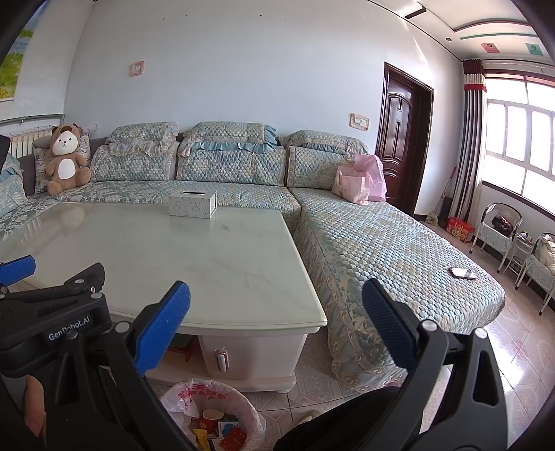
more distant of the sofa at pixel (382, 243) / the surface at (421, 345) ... the sofa at pixel (382, 243)
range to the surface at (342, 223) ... 1.092 metres
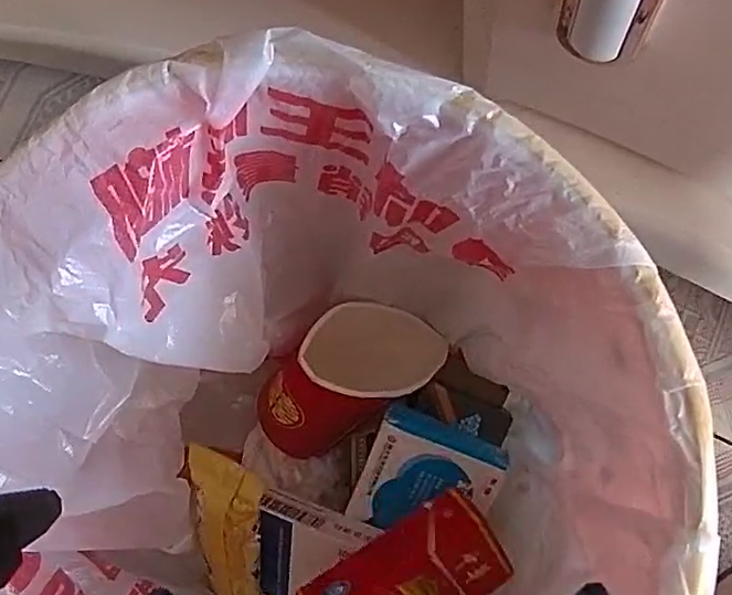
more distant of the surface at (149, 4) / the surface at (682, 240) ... the surface at (149, 4)
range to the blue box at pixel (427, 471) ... 0.293 metres
